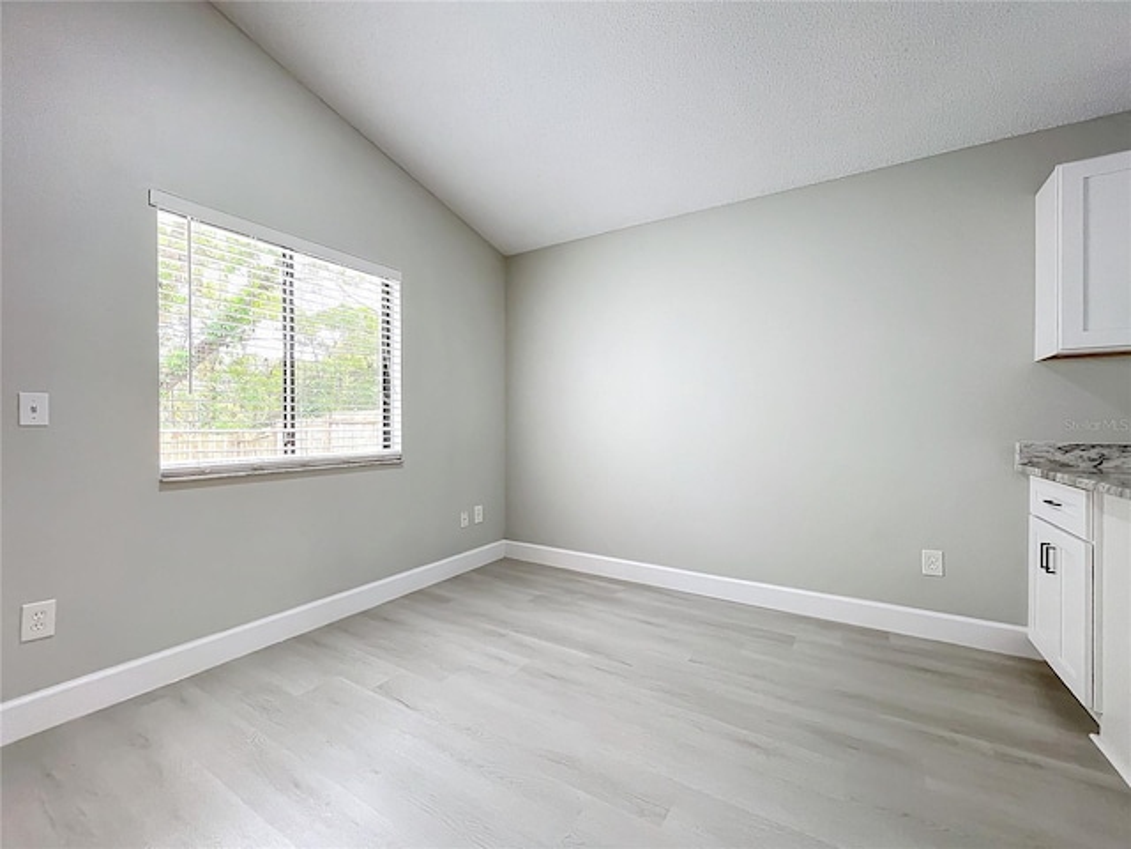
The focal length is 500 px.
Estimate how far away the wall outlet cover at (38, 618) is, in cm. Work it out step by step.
Edge pixels: (39, 601), (38, 640)
Actual size ≈ 14.0 cm
Size in pixels = √((39 - 38)² + (640 - 601)²) = 39 px
Distance from the camera = focal length · actual size / size in pixels = 500 · 14.0 / 39 = 179.5 cm
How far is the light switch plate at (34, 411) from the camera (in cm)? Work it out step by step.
Edge pixels: (34, 392), (34, 427)
Actual size ≈ 12.5 cm
Size in pixels = 427 - 392 = 35 px
Distance from the camera = focal length · actual size / size in pixels = 500 · 12.5 / 35 = 178.6 cm
